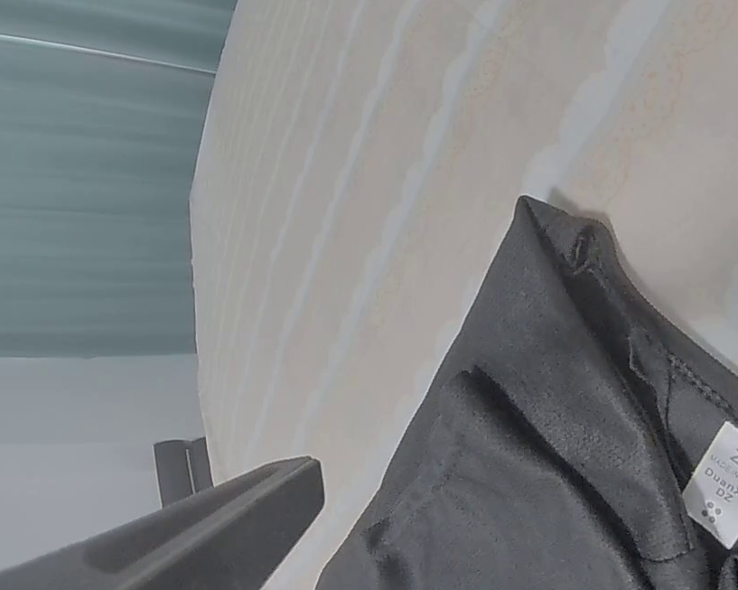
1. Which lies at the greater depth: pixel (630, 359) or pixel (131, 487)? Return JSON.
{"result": "pixel (131, 487)"}
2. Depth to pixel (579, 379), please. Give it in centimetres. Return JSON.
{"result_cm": 12.2}
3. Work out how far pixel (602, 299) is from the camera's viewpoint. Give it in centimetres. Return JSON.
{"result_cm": 11.8}
